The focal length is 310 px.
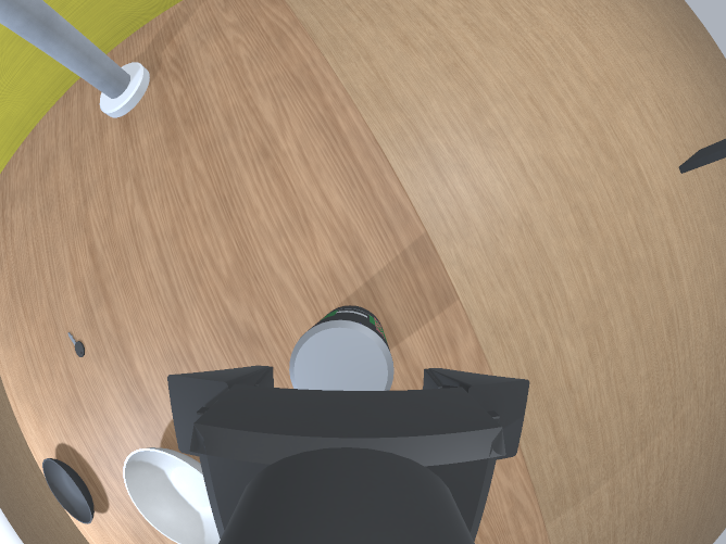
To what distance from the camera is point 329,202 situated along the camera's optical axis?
1.018ft

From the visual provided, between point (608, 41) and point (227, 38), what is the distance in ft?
6.154

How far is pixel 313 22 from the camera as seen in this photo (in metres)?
0.994

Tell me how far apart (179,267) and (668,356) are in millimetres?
1806

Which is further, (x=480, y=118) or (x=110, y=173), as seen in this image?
(x=480, y=118)

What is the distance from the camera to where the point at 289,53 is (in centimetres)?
31.6

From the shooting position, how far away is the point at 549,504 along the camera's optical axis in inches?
36.46

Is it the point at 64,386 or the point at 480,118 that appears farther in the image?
the point at 480,118

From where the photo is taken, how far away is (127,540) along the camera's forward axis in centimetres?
30.0

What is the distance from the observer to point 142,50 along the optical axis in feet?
1.056

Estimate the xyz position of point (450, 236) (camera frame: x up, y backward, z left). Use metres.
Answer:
(0.113, -0.963, -0.277)

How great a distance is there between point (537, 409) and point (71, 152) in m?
1.440

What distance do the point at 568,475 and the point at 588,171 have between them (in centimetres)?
125.0

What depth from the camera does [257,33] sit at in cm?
31.8

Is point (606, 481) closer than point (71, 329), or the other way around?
point (71, 329)

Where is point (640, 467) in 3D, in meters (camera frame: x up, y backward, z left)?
(-0.993, -0.919, -1.418)

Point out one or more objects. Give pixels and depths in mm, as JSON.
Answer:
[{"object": "can", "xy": [342, 354], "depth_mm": 185}, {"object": "key", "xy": [78, 346], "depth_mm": 307}, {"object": "bowl", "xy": [172, 496], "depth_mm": 296}]

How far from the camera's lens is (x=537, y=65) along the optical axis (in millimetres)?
978
